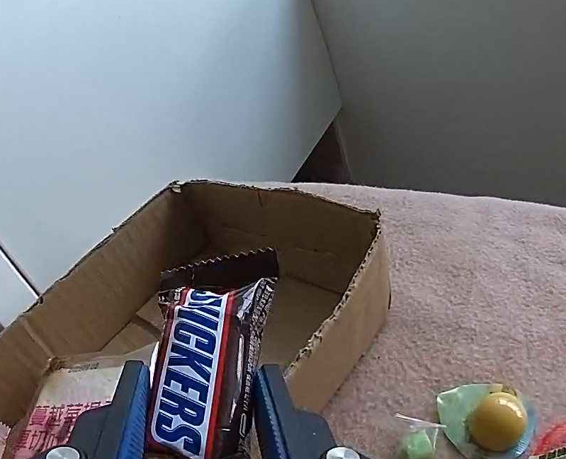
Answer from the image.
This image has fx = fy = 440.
If I'm looking through this camera, how far away is the spot at (467, 309), in centimetres? Round it. Answer in a sentence.
Relative to the camera, the spot at (467, 309) sits at a depth of 23 centimeters.
How much distance lies between the spot at (555, 221) and the spot at (467, 309), point to point, in centimetres? Round it. Answer in a sentence.
Measured point to point, the spot at (555, 221) and the spot at (467, 309) are 10 centimeters apart.
I'm wondering how far the spot at (134, 151) is from the spot at (6, 263). [centimetres] Round it. Answer in a sentence.
The direct distance between the spot at (6, 263) and the spot at (134, 151) works out to 16 centimeters.
Ranking the spot at (261, 156) and the spot at (425, 71) by distance from the camera, which comes out farther? Answer in a sentence.
Of the spot at (261, 156) and the spot at (425, 71), the one sitting further away is the spot at (425, 71).
Next: depth of the spot at (6, 263) minus depth of the spot at (121, 387). [centimetres] Round it. Answer in a sentence.
Subtracting the depth of the spot at (121, 387) from that of the spot at (6, 263) gives 17 centimeters.
Who is nearer to the camera, the spot at (134, 151) or the spot at (555, 221)? Answer in a sentence.
Checking the spot at (134, 151) against the spot at (555, 221), the one with less depth is the spot at (555, 221).
Find the real distance, not the image one, between the spot at (425, 71) and the spot at (261, 156). [centimetres] Round it. Answer in a sentence.
Measured in 3D, the distance from the spot at (425, 71) to the spot at (261, 156) is 34 centimeters.
